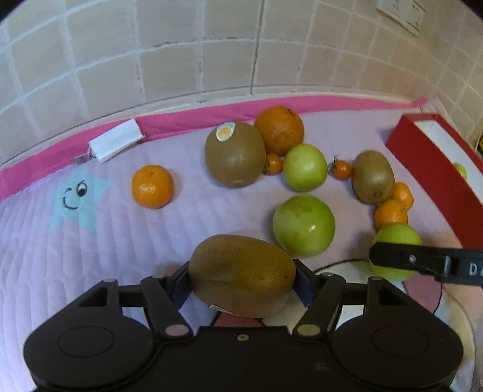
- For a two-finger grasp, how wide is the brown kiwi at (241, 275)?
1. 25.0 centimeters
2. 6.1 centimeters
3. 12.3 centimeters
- 2.
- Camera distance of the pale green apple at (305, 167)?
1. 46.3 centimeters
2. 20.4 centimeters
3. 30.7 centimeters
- 2.
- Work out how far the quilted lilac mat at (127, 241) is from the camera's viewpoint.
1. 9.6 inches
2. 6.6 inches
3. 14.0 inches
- 2.
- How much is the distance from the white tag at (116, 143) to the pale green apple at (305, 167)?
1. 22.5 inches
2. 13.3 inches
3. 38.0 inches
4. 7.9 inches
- 4.
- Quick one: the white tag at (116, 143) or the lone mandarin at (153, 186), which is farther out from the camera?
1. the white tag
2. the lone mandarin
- 1.
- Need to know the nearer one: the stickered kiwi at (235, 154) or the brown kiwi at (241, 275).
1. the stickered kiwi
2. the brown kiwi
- 2.
